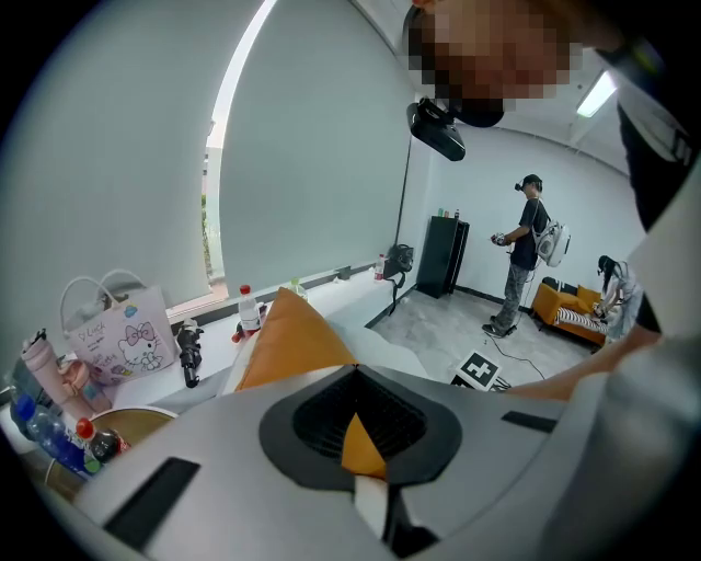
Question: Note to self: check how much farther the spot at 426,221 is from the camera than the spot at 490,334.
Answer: Around 0.54 m deeper.

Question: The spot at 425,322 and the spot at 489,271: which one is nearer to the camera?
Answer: I'd say the spot at 425,322.

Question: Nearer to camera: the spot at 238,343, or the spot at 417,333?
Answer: The spot at 238,343.

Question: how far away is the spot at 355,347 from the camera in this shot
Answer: Maybe 0.68 m.

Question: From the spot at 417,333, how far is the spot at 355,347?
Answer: Somewhere around 0.84 m.

